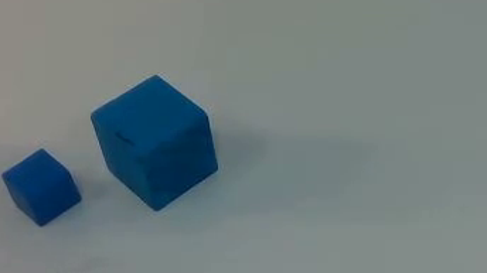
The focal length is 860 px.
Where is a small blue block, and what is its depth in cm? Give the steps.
Location: (41, 187)
Edge pixels: (23, 159), (59, 214)
Apparent size = sqrt((59 - 23)**2 + (214 - 159)**2) = 66 px
Real size ~ 3.7 cm
Distance from the camera = focal length * real size / apparent size = 860 * 3.7 / 66 = 48.2 cm
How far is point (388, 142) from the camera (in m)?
0.541
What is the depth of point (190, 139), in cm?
49.5
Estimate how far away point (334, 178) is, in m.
0.523
